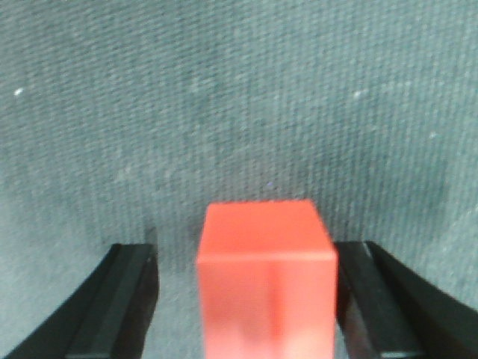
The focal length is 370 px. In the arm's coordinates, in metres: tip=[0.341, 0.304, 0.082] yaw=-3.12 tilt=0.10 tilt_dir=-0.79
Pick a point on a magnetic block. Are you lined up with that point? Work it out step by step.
Magnetic block: pixel (265, 273)
Where the gripper would land: (239, 259)
Error right in the image ≈ 0.008 m
Error up in the image ≈ 0.011 m (measured parallel to the ground, though from here the point appears below the landing spot)
Image right, in the arm's axes = (cos(yaw), sin(yaw)) = (cos(-3.12), sin(-3.12)) = (-1.000, -0.022)
Image up, in the arm's axes = (-sin(yaw), cos(yaw)) = (0.022, -1.000)
Move = error right · image right + error up · image up = 0.008 · (-1.000, -0.022) + 0.011 · (0.022, -1.000) = (-0.008, -0.011) m
Goal = tip + move = (0.341, 0.304) + (-0.008, -0.011) = (0.333, 0.293) m
Distance to move = √((-0.008)² + (-0.011)²) = 0.014 m
Lined up (within 0.02 m)? 0.014 < 0.02, so yes
